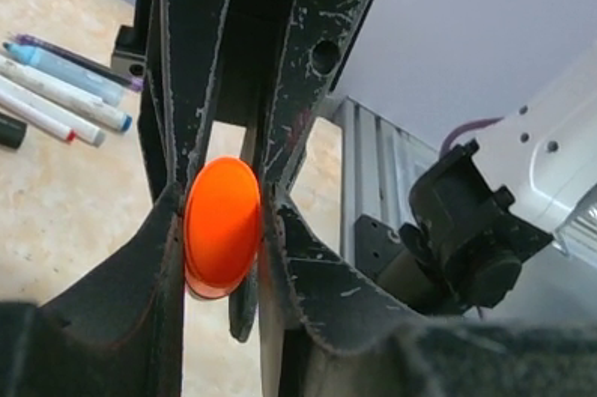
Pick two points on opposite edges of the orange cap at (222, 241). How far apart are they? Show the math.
Actual size ~ 2.7 cm
Edges: (222, 158), (222, 295)
Size in the image = 295 - 158 = 137 px
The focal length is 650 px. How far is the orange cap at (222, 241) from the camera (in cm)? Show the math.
Distance from the camera = focal length * actual size / size in the image = 650 * 2.7 / 137 = 12.8 cm
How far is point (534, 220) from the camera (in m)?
0.41
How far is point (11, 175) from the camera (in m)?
0.43
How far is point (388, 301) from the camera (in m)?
0.08
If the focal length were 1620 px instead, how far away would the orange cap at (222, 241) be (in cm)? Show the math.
Distance from the camera = focal length * actual size / size in the image = 1620 * 2.7 / 137 = 31.9 cm
